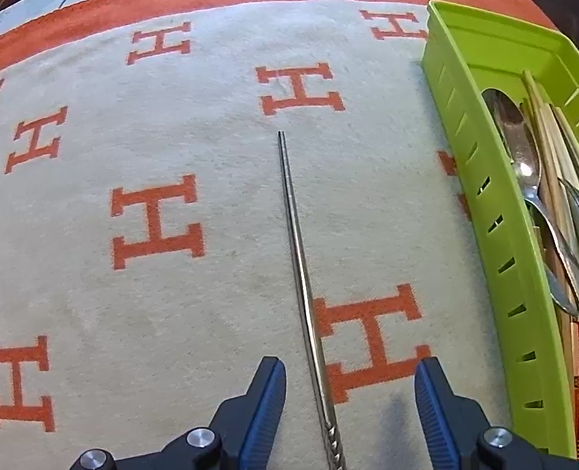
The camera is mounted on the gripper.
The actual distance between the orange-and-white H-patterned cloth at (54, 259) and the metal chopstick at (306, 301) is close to 13.1 cm.
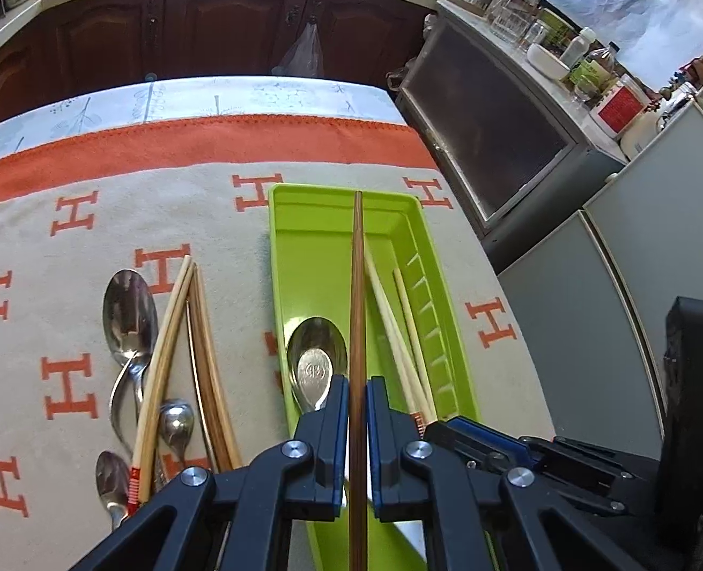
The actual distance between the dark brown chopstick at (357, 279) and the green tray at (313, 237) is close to 12.3 cm.
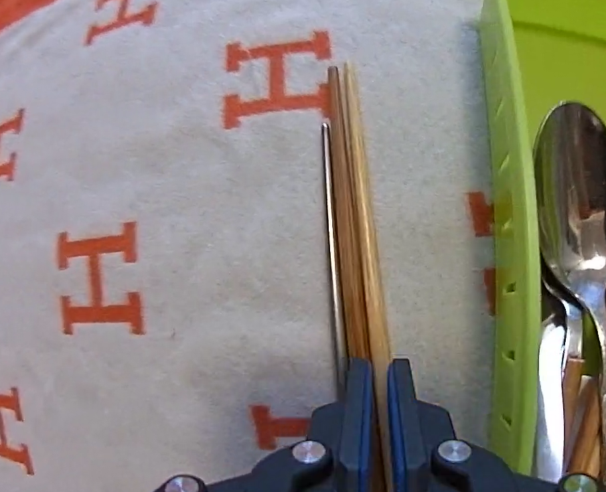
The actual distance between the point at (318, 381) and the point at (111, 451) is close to 9.9 cm.
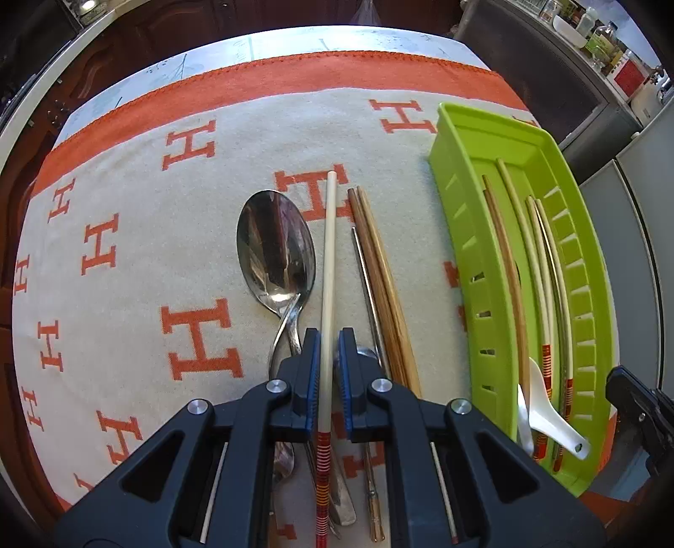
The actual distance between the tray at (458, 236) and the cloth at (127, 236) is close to 22.5 cm.
